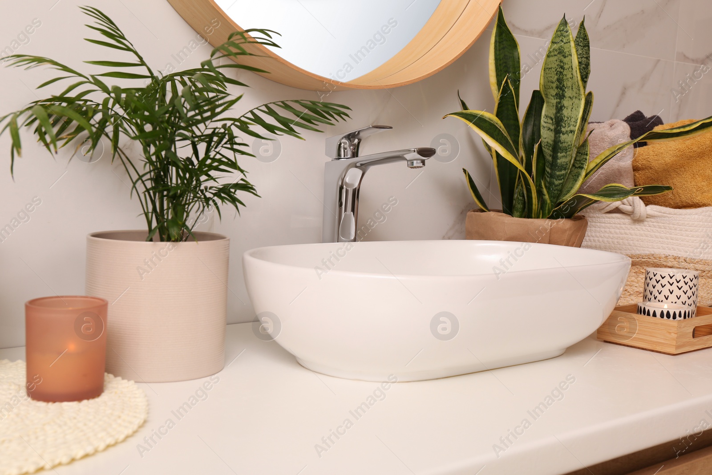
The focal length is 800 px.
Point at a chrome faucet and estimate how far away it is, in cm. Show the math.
Position in the image: (352, 178)
Edges: (321, 239), (391, 127)
Apparent size = √((391 − 321)² + (239 − 127)²) = 132 px
Physical size ≈ 19.3 cm
Depth = focal length × physical size ÷ apparent size = 800 × 19.3 ÷ 132 = 117.0 cm
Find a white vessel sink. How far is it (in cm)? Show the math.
Position in the image: (428, 303)
Edges: (254, 306), (616, 300)
Apparent size = √((616 − 254)² + (306 − 300)²) = 362 px
Physical size ≈ 40.6 cm
Depth = focal length × physical size ÷ apparent size = 800 × 40.6 ÷ 362 = 89.7 cm
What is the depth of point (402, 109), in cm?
131.8
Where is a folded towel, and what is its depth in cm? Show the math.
Position in the image: (615, 164)
Edges: (607, 184), (612, 120)
Apparent size = √((612 − 607)² + (184 − 120)²) = 64 px
Physical size ≈ 10.5 cm
Depth = focal length × physical size ÷ apparent size = 800 × 10.5 ÷ 64 = 131.2 cm
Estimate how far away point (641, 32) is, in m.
1.670
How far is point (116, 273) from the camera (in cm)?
87.5
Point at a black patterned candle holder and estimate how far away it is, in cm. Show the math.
Position in the image: (672, 287)
Edges: (645, 281), (697, 292)
Apparent size = √((697 − 645)² + (292 − 281)²) = 53 px
Physical size ≈ 7.5 cm
Depth = focal length × physical size ÷ apparent size = 800 × 7.5 ÷ 53 = 113.2 cm
